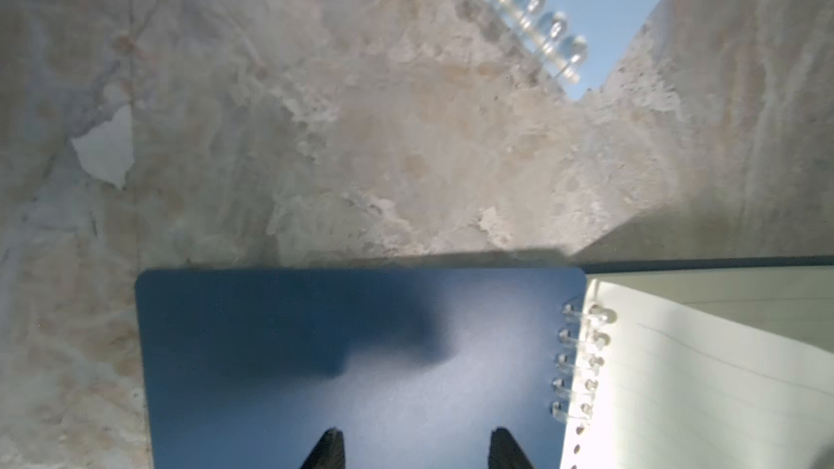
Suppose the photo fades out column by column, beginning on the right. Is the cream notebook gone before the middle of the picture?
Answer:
yes
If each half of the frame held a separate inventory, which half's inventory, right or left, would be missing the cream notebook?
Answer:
left
